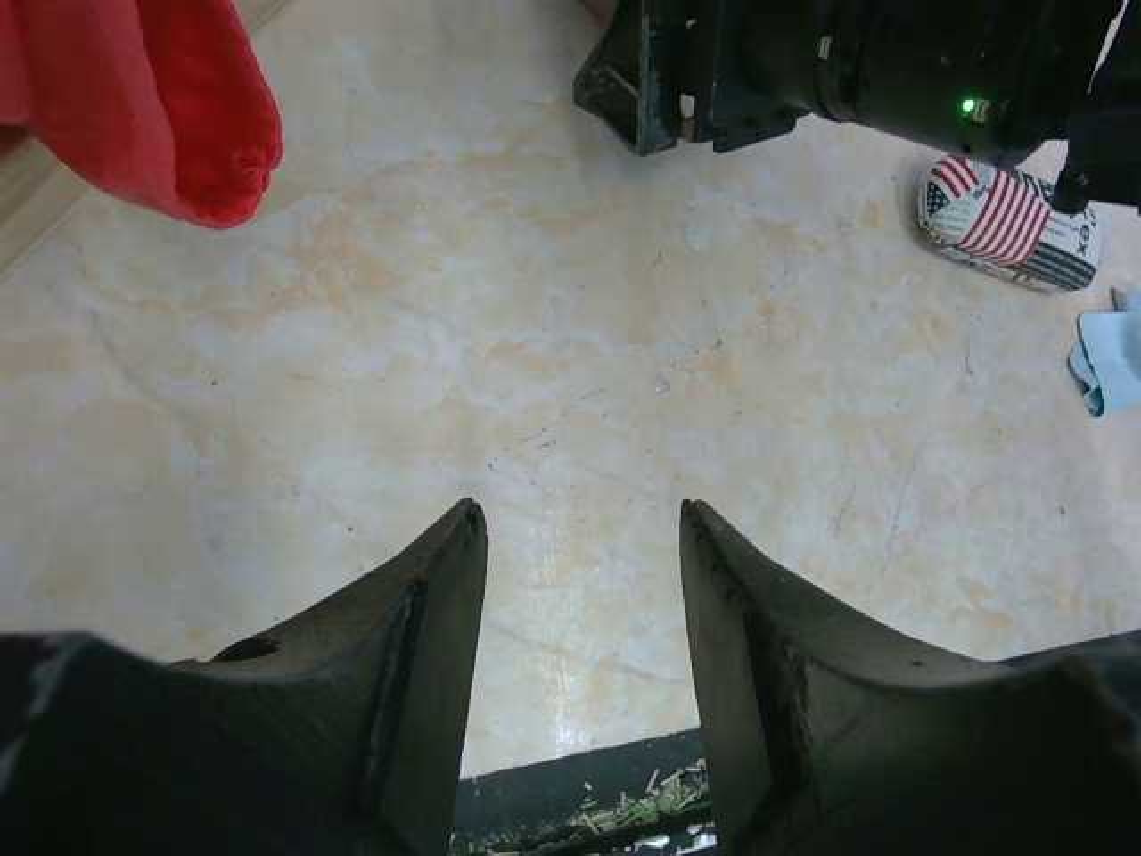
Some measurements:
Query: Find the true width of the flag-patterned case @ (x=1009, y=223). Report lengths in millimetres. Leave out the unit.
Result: 64
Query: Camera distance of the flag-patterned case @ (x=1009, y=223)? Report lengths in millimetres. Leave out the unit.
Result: 430
